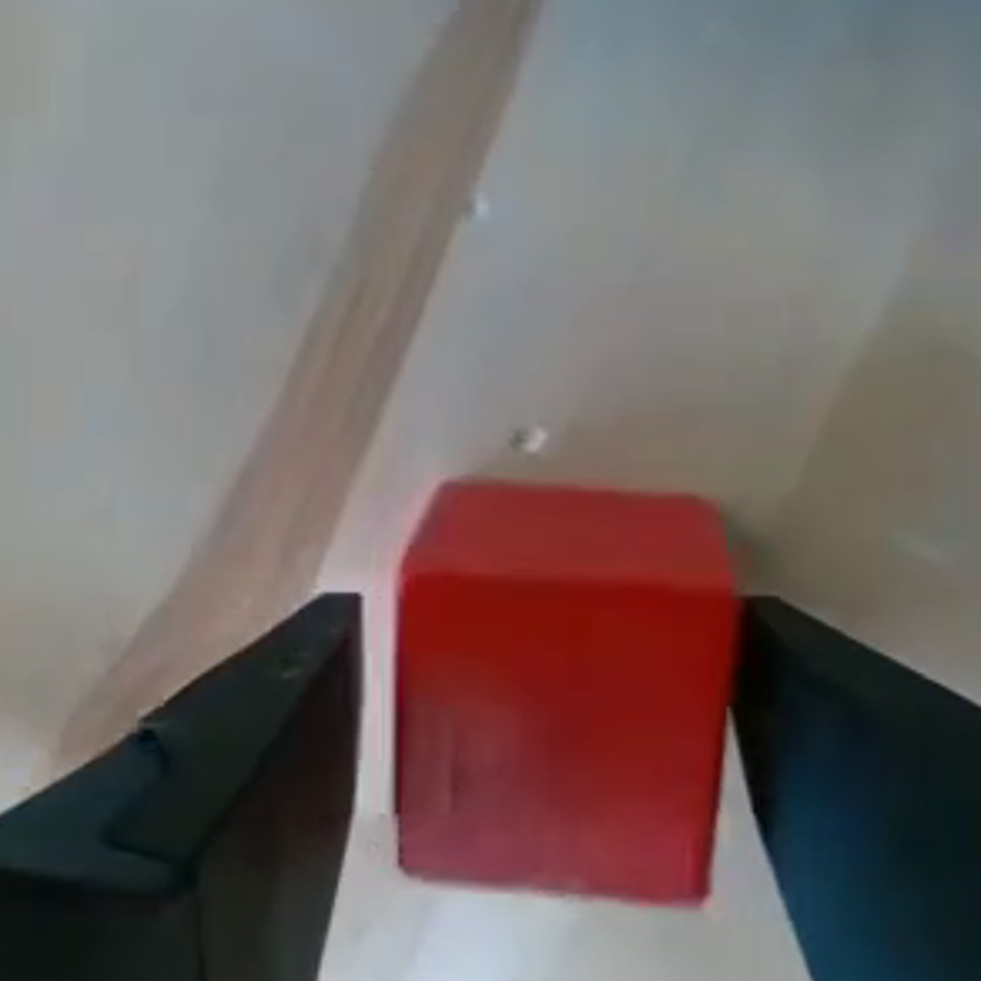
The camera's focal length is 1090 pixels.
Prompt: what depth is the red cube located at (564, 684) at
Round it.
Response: Approx. 0.09 meters.

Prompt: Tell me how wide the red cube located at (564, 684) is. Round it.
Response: Approx. 0.03 meters.

